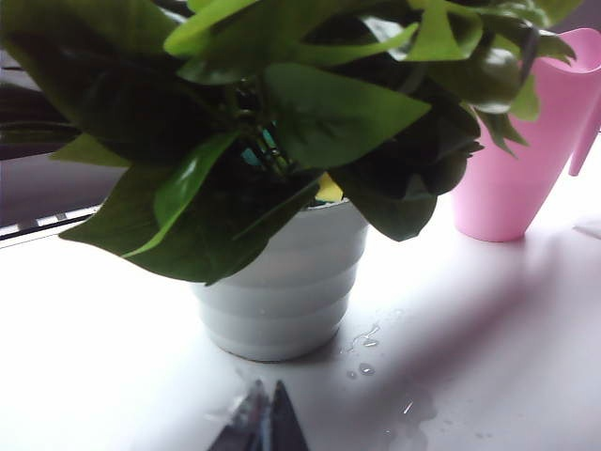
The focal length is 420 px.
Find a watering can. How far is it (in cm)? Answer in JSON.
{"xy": [503, 190], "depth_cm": 44.0}
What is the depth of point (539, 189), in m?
0.44
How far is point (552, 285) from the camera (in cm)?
41.3
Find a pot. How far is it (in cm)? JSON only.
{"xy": [278, 309], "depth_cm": 27.5}
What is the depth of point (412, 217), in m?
0.18
